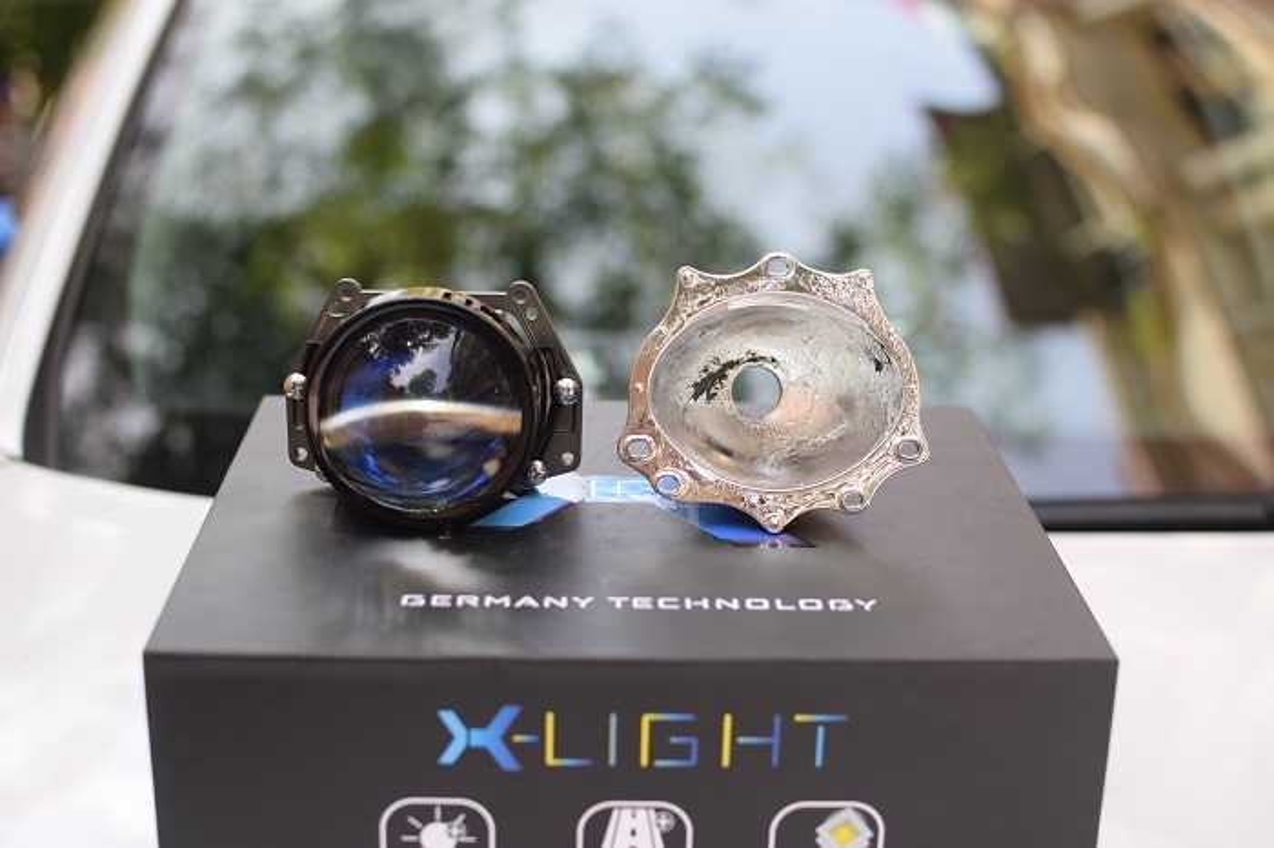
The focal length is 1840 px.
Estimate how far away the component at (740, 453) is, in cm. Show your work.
Edges: (616, 445), (927, 445)
Physical size ≈ 11.2 cm
Size in the image = 927 - 616 = 311 px
Depth = focal length × physical size / size in the image = 1840 × 11.2 / 311 = 66.3 cm
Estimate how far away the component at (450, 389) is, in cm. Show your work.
Edges: (285, 403), (582, 403)
Physical size ≈ 11.1 cm
Size in the image = 582 - 285 = 297 px
Depth = focal length × physical size / size in the image = 1840 × 11.1 / 297 = 68.8 cm
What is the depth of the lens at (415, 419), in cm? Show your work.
Edges: (285, 404), (582, 404)
Physical size ≈ 11.1 cm
Size in the image = 582 - 285 = 297 px
Depth = focal length × physical size / size in the image = 1840 × 11.1 / 297 = 68.8 cm
